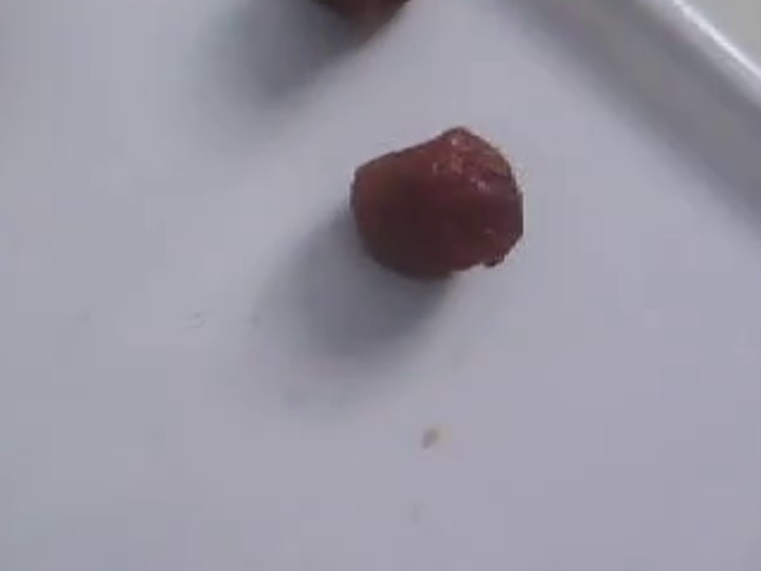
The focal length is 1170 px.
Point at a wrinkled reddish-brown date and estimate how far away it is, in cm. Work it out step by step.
Location: (438, 201)
Edges: (361, 240), (515, 181)
Apparent span = √((515 − 361)² + (240 − 181)²) = 165 px
True span ≈ 2.8 cm
Depth = focal length × true span ÷ apparent span = 1170 × 2.8 ÷ 165 = 19.9 cm
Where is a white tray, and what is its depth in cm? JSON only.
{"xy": [32, 384], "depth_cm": 19.7}
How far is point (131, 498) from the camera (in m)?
0.200
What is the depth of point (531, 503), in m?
0.212
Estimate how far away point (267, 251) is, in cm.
20.4
